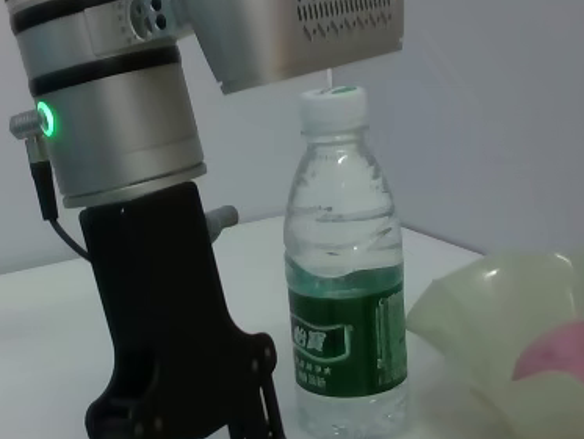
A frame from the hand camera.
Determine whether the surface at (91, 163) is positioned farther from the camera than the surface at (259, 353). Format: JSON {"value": false}
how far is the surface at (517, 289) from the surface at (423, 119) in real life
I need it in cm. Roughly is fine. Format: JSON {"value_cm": 28}
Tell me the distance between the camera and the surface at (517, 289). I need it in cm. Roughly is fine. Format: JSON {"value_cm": 56}
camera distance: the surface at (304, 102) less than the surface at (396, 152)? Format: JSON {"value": true}
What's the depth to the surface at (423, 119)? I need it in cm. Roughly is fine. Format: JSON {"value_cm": 81}
